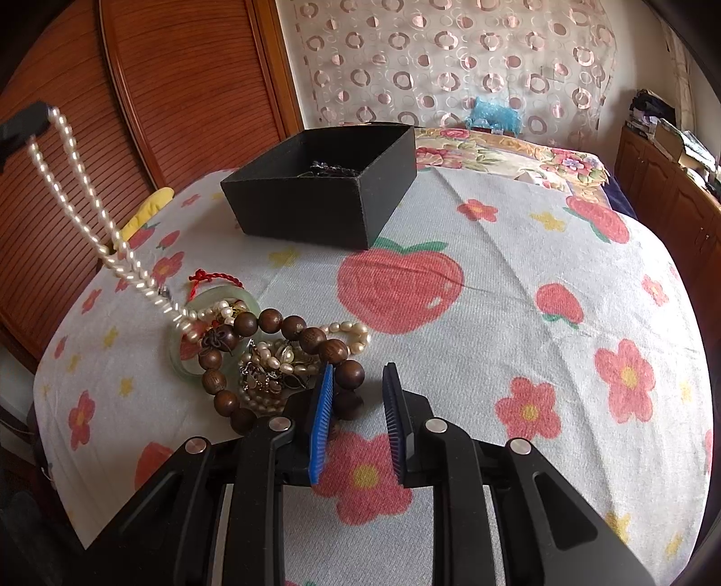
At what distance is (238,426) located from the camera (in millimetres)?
110

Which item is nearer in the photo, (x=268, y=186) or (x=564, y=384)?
(x=564, y=384)

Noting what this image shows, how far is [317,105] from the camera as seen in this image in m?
1.773

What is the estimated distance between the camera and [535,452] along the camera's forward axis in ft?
0.192

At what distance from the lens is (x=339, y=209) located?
0.166 meters

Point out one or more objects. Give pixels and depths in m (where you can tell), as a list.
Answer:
- black open box (325,189): 0.158 m
- white cloth (518,316): 0.137 m
- pale green jade bangle (203,334)
- brown wooden bead bracelet (280,347)
- necklace (81,180)

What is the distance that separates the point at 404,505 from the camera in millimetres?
89

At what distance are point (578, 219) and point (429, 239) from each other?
0.502 ft

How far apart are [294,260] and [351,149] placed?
0.447 feet

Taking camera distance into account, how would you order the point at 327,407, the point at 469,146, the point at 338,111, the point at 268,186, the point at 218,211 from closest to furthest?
1. the point at 327,407
2. the point at 268,186
3. the point at 218,211
4. the point at 469,146
5. the point at 338,111

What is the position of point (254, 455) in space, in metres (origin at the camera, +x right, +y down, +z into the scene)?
(-0.028, 0.040, 0.062)

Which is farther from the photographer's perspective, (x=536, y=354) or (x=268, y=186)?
(x=268, y=186)

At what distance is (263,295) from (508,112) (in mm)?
1961

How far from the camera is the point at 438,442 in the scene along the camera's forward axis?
69 millimetres

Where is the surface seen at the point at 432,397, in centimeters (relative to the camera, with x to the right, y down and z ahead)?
(3.3, 4.2, 11.8)

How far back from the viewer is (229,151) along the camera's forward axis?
0.898 m

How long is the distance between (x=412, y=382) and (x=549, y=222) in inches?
7.07

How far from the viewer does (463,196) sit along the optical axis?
222mm
